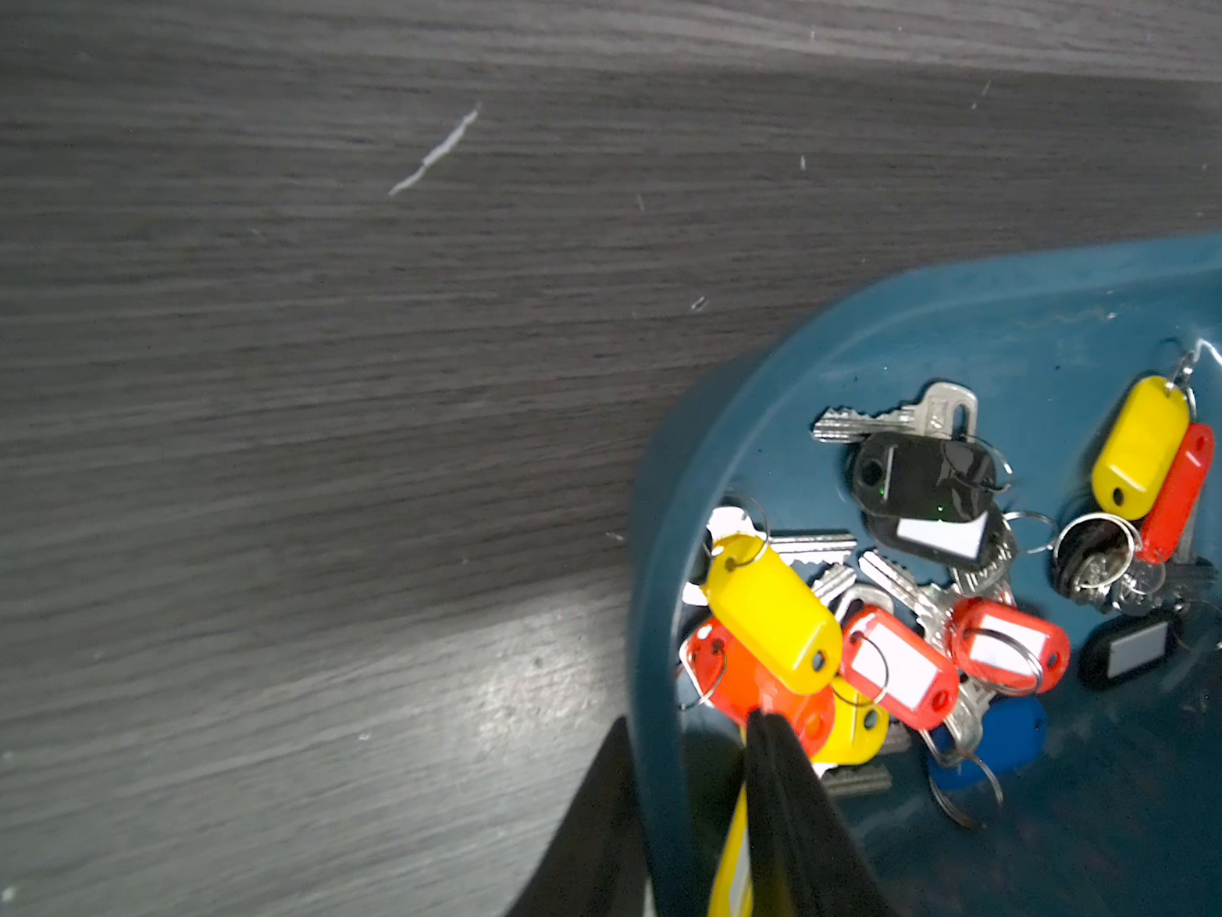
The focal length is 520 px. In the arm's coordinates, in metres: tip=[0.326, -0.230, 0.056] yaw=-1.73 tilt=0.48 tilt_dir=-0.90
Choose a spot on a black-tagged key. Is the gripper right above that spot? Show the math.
Black-tagged key: pixel (919, 476)
Spot straight below the gripper: (632, 651)
Offset right in the picture: about 0.067 m
Offset up in the picture: about 0.041 m
Picture right, in the arm's axes = (cos(yaw), sin(yaw)) = (cos(-1.73), sin(-1.73)) = (-0.159, -0.987)
Picture up, in the arm's axes = (-sin(yaw), cos(yaw)) = (0.987, -0.159)
Move = offset right * picture right + offset up * picture up = 0.067 * (-0.159, -0.987) + 0.041 * (0.987, -0.159) = (0.030, -0.073) m
Goal = tip + move = (0.326, -0.230) + (0.030, -0.073) = (0.356, -0.303) m
Length of the move = sqrt(0.030^2 + (-0.073)^2) = 0.079 m
Lined up (within 0.02 m)? 0.079 >= 0.02, so no
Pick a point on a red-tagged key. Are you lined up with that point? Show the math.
Red-tagged key: pixel (892, 661)
Spot straight below the gripper: (632, 651)
Offset right in the picture: about 0.063 m
Offset up in the picture: about -0.004 m
Picture right, in the arm's axes = (cos(yaw), sin(yaw)) = (cos(-1.73), sin(-1.73)) = (-0.159, -0.987)
Picture up, in the arm's axes = (-sin(yaw), cos(yaw)) = (0.987, -0.159)
Move = offset right * picture right + offset up * picture up = 0.063 * (-0.159, -0.987) + (-0.004) * (0.987, -0.159) = (-0.014, -0.062) m
Goal = tip + move = (0.326, -0.230) + (-0.014, -0.062) = (0.312, -0.292) m
Length of the move = sqrt((-0.014)^2 + (-0.062)^2) = 0.064 m
Lined up (within 0.02 m)? 0.064 >= 0.02, so no
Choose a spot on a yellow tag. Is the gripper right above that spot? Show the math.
Yellow tag: pixel (1138, 454)
Spot straight below the gripper: (632, 651)
Offset right in the picture: about 0.152 m
Offset up in the picture: about 0.043 m
Picture right, in the arm's axes = (cos(yaw), sin(yaw)) = (cos(-1.73), sin(-1.73)) = (-0.159, -0.987)
Picture up, in the arm's axes = (-sin(yaw), cos(yaw)) = (0.987, -0.159)
Move = offset right * picture right + offset up * picture up = 0.152 * (-0.159, -0.987) + 0.043 * (0.987, -0.159) = (0.018, -0.157) m
Goal = tip + move = (0.326, -0.230) + (0.018, -0.157) = (0.344, -0.387) m
Length of the move = sqrt(0.018^2 + (-0.157)^2) = 0.158 m
Lined up (within 0.02 m)? 0.158 >= 0.02, so no
